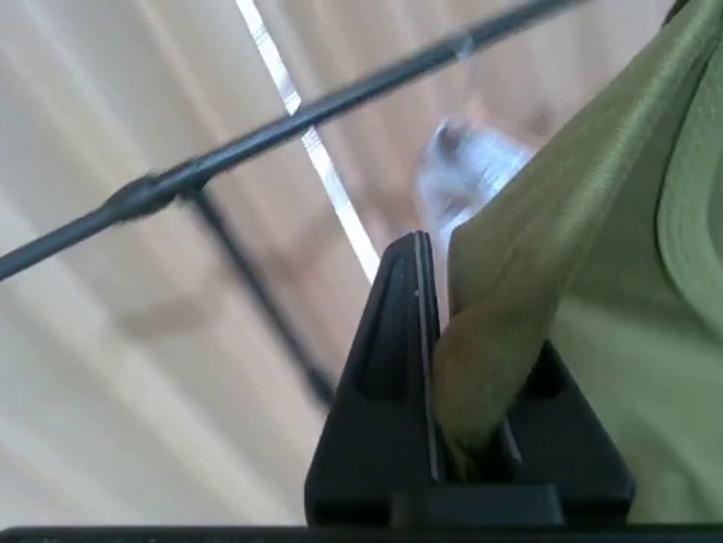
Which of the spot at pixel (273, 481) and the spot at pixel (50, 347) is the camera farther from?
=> the spot at pixel (273, 481)
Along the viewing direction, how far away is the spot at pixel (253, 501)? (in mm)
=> 922 millimetres
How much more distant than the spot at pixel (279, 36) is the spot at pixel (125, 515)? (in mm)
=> 278 millimetres
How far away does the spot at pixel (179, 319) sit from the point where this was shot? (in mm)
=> 722 millimetres
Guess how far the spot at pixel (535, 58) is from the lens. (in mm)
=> 670 millimetres
